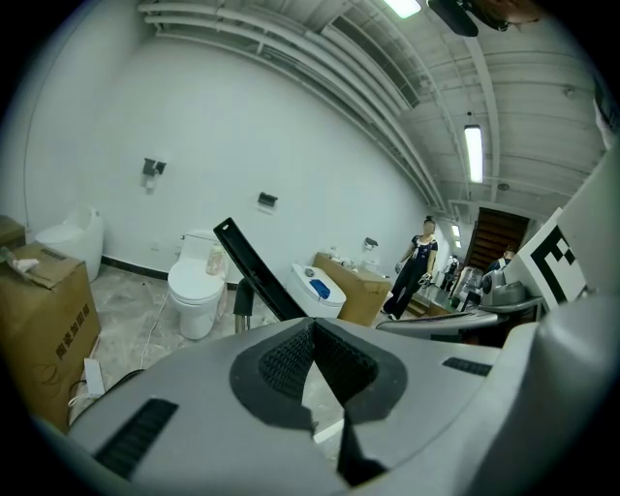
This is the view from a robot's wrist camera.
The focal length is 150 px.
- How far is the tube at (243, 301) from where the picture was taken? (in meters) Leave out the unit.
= 0.26
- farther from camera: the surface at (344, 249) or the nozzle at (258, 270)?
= surface at (344, 249)
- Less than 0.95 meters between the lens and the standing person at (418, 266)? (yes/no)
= no
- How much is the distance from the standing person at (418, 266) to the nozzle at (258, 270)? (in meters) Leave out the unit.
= 2.26
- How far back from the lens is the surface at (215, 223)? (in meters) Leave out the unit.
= 1.21
